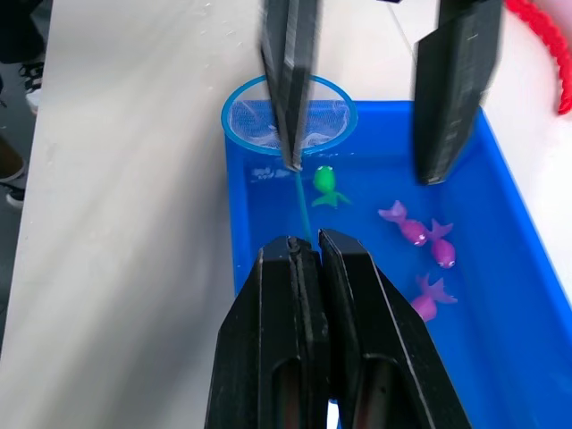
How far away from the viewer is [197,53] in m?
0.35

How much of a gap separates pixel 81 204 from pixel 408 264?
24.9cm

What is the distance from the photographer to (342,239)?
81 mm

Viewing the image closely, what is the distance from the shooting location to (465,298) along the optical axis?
248 millimetres

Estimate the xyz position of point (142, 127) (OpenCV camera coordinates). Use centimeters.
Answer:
(-12.4, -7.3, 30.1)

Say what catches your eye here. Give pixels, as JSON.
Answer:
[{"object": "net", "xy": [327, 120]}]

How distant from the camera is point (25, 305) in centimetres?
22.5

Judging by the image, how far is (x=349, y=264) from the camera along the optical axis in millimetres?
70

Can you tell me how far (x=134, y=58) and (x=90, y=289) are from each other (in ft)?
0.74

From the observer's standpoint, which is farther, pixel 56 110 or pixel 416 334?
pixel 56 110

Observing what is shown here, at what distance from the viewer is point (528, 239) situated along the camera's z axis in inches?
8.37

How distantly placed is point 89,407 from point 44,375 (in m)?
0.04

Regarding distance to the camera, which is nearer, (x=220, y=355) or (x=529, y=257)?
(x=220, y=355)

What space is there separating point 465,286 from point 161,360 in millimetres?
216

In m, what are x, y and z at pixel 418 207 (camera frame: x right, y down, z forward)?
(0.105, -0.003, 0.275)

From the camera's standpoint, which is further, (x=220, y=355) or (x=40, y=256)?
(x=40, y=256)

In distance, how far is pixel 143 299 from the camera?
0.779 feet

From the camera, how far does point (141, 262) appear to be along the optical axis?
0.814ft
